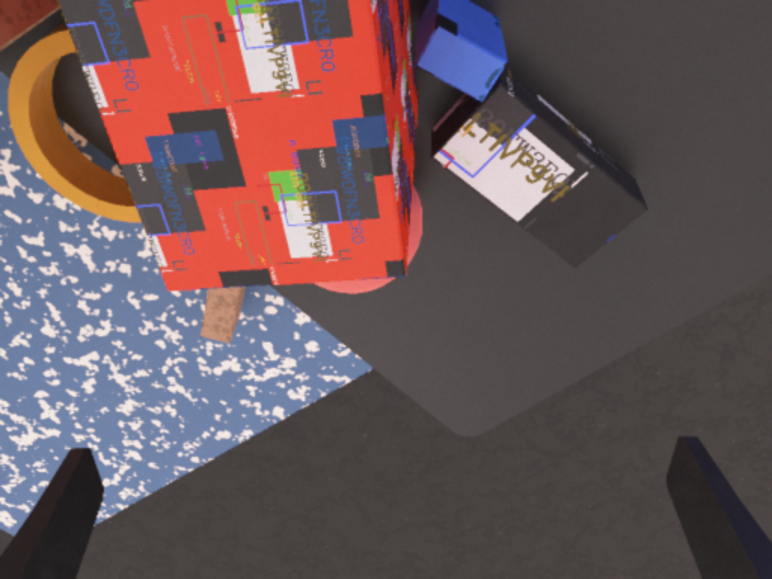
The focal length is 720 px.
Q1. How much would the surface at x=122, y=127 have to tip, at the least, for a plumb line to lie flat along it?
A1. about 90 degrees

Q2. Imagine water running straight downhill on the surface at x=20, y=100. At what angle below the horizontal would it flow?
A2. about 1 degree

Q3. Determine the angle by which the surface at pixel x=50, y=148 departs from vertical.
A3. about 1 degree

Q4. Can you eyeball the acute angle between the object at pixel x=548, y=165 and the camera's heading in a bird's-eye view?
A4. about 56 degrees

